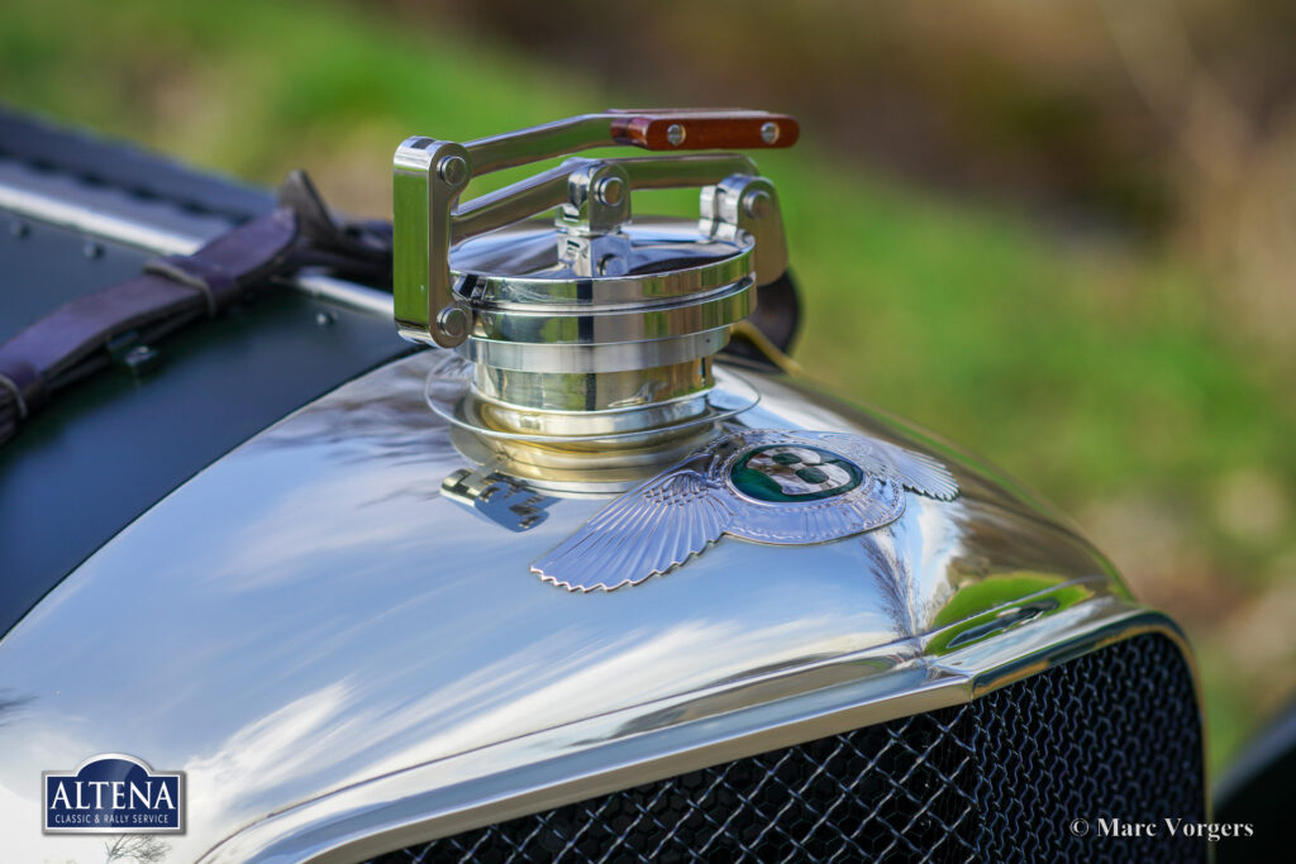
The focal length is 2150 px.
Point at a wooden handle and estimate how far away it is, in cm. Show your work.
Pixel: (703, 129)
Opposite edges: (611, 127), (800, 130)
Size in the image = √((800 - 611)² + (130 - 127)²) = 189 px
Physical size ≈ 6.8 cm
Depth = focal length · physical size / size in the image = 2150 · 6.8 / 189 = 77.4 cm
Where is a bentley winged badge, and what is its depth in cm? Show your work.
Pixel: (746, 504)
Opposite edges: (532, 566), (932, 457)
Size in the image = √((932 - 532)² + (566 - 457)²) = 415 px
Physical size ≈ 14.5 cm
Depth = focal length · physical size / size in the image = 2150 · 14.5 / 415 = 75.1 cm
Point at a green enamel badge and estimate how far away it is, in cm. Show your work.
Pixel: (794, 475)
Opposite edges: (730, 473), (862, 475)
Size in the image = √((862 - 730)² + (475 - 473)²) = 132 px
Physical size ≈ 4.7 cm
Depth = focal length · physical size / size in the image = 2150 · 4.7 / 132 = 76.6 cm
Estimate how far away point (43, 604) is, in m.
0.73
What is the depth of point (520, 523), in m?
0.74
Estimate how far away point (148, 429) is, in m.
0.80
